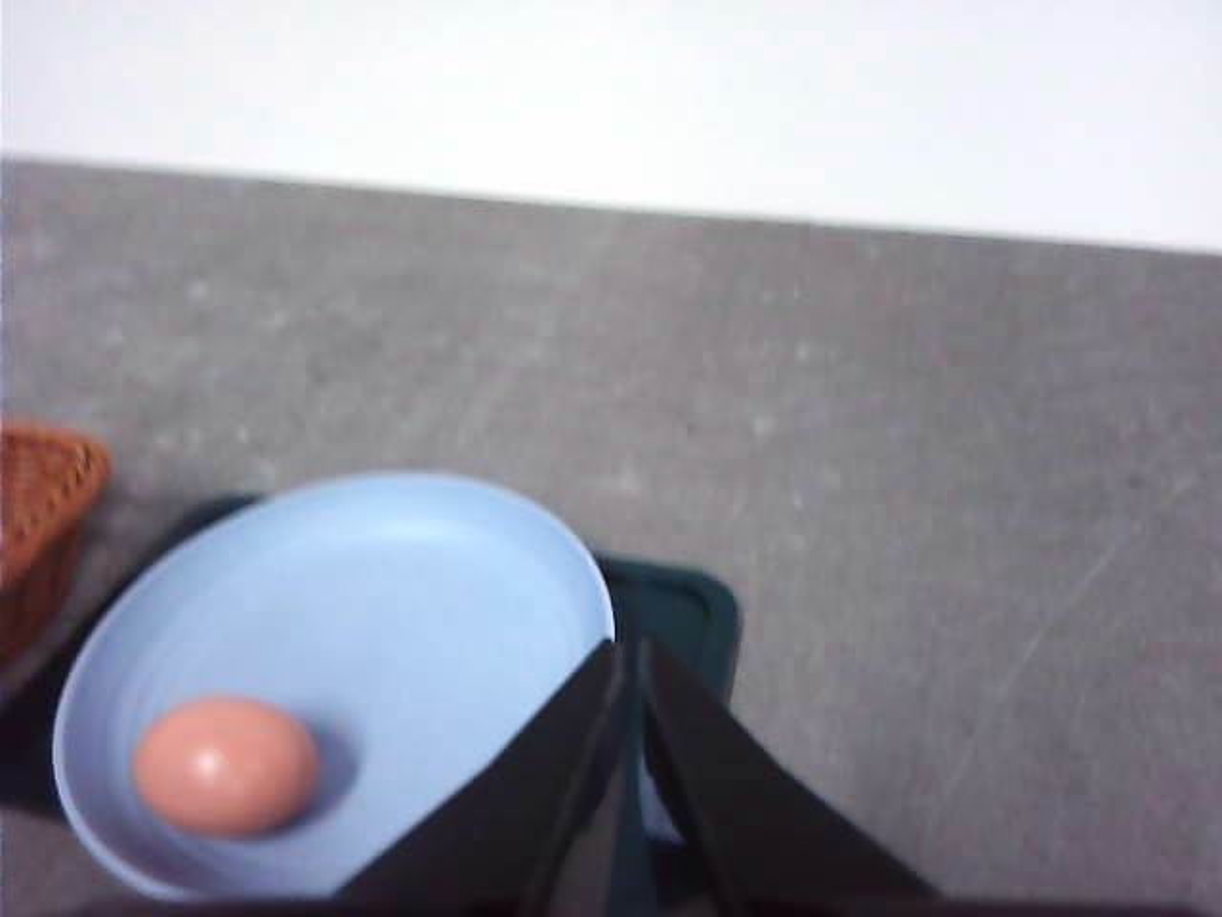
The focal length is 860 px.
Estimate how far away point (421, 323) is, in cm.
58.2
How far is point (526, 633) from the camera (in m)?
0.358
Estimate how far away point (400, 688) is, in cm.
34.1
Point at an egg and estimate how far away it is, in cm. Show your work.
Location: (226, 767)
Edge pixels: (225, 696), (225, 837)
Size in pixels = 837 - 696 = 141 px
Real size: about 4.4 cm
Distance from the camera = focal length * real size / size in pixels = 860 * 4.4 / 141 = 26.8 cm
